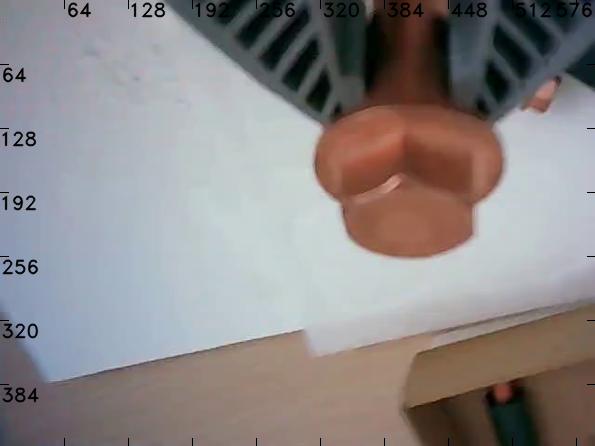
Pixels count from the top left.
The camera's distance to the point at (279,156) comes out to 38.5 centimeters.
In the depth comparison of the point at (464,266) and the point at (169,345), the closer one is the point at (169,345).
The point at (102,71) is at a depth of 36.9 centimeters.
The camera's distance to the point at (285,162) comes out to 38.5 centimeters.
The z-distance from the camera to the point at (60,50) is 36.5 centimeters.
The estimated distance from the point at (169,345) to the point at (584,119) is 36.5 centimeters.
